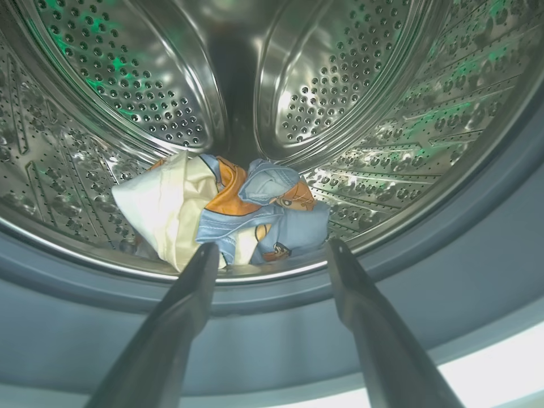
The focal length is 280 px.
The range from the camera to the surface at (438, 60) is 32.4 cm.
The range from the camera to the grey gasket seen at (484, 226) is 13.2 cm.
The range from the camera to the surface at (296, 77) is 39.6 cm.
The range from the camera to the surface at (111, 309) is 16.1 cm.
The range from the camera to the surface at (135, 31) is 33.8 cm.
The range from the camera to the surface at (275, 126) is 42.9 cm.
